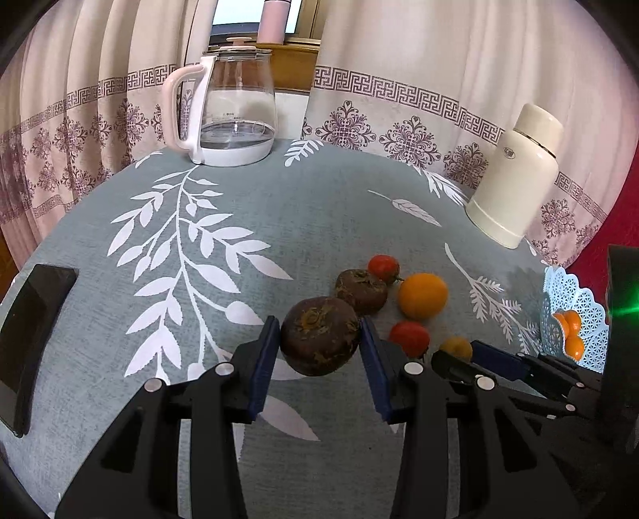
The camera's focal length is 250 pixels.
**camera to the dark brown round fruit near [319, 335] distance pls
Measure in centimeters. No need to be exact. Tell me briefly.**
Close to 11 cm.

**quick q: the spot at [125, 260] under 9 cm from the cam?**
Nope

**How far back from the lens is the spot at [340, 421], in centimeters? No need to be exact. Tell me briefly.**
Roughly 12 cm.

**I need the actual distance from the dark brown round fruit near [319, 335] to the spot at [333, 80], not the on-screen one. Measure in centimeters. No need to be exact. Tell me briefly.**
It's about 48 cm.

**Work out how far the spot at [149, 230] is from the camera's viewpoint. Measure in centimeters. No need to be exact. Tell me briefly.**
Depth: 20 cm.

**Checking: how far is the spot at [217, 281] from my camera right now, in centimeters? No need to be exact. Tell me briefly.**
Roughly 18 cm from the viewpoint.

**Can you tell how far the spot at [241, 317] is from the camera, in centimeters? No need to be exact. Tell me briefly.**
That's 16 cm.

